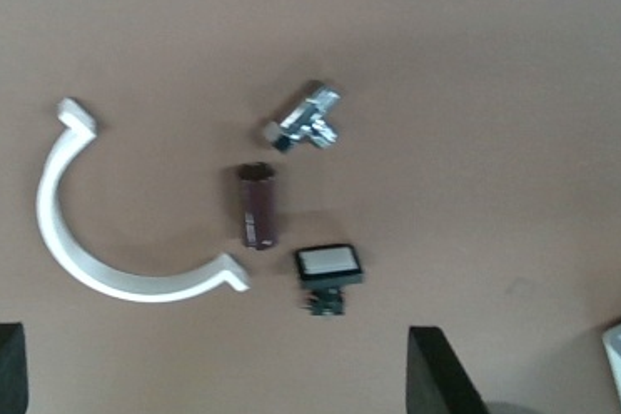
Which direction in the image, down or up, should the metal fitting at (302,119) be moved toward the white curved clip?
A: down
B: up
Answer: A
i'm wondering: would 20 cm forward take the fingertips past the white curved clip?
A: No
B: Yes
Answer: A
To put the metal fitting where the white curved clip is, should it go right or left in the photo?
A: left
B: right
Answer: A
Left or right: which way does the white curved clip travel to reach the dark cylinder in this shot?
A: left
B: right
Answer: B
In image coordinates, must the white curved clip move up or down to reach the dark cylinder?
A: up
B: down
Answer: A
